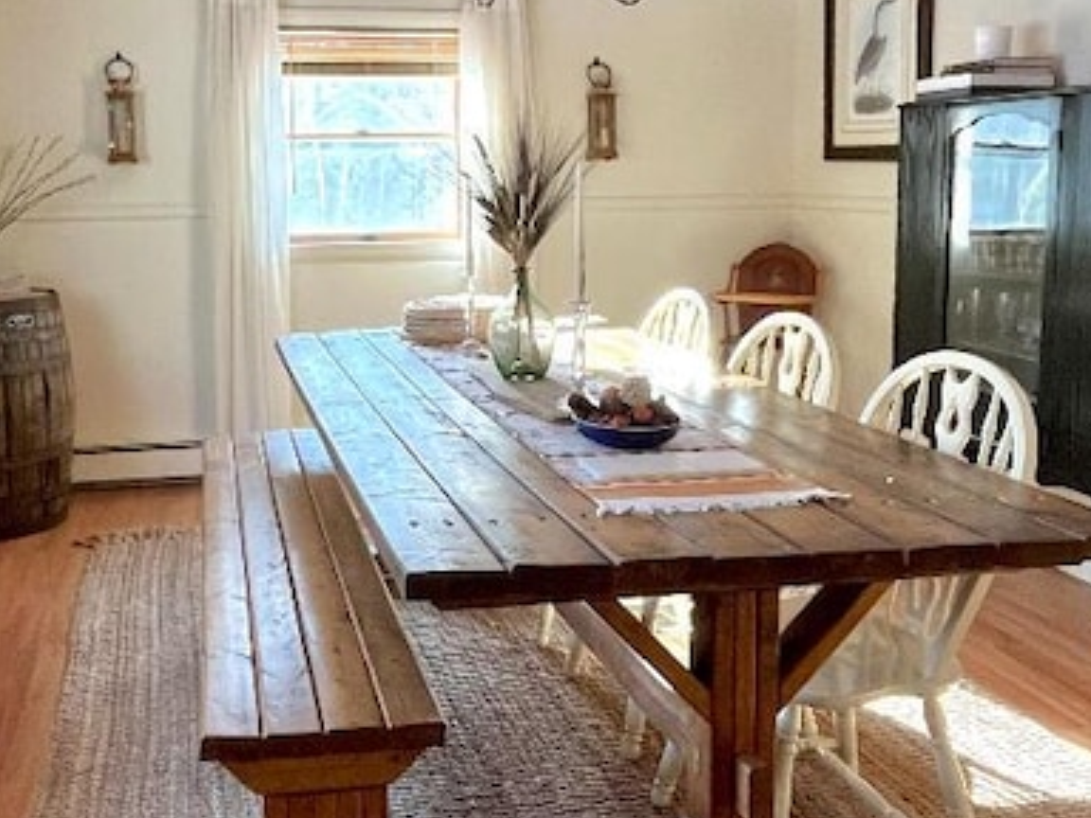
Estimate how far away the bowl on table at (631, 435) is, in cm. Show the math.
Endpoints: (570, 423), (679, 424)
True span ≈ 18.7 cm
Span in the image = √((679 - 570)² + (424 - 423)²) = 109 px
Focal length ≈ 1180 px
Distance from the camera = focal length · true span / span in the image = 1180 · 18.7 / 109 = 202.4 cm
